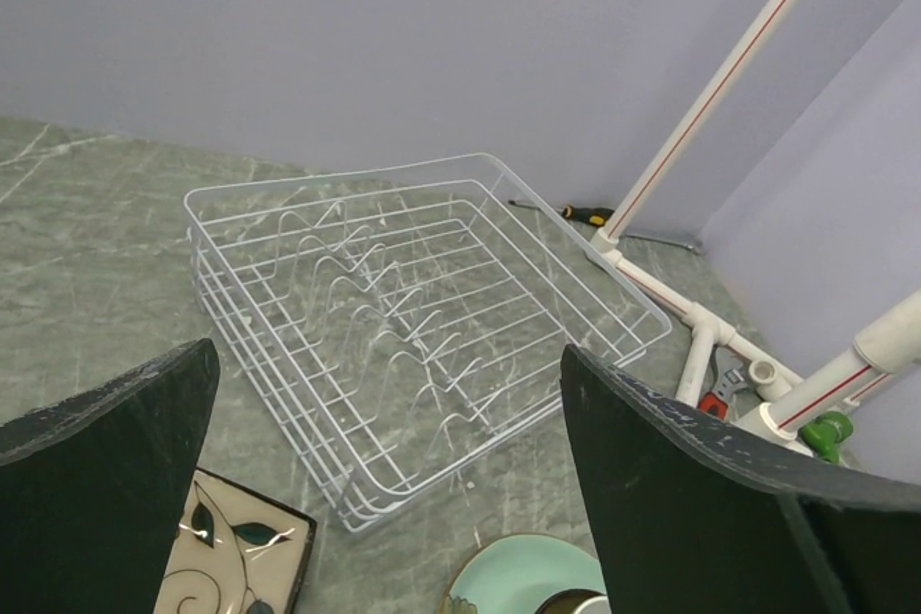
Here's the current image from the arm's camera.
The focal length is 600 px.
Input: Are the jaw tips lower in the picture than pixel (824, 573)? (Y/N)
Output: N
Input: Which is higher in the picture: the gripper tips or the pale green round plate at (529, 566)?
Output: the gripper tips
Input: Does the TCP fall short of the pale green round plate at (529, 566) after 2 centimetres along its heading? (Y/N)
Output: Y
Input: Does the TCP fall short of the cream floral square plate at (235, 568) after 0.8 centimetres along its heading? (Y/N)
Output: Y
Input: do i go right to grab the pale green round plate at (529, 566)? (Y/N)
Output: Y
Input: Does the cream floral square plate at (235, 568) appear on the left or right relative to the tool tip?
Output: left
